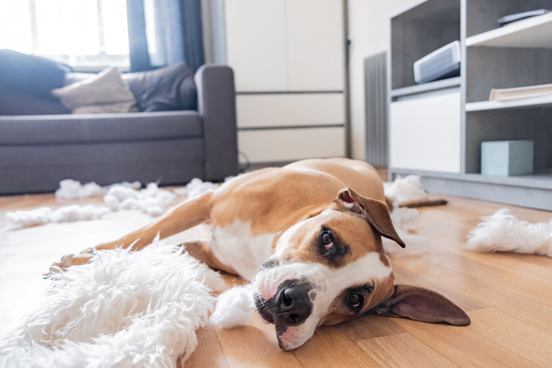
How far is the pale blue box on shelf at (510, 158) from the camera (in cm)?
242.8
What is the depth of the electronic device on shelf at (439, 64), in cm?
283.4
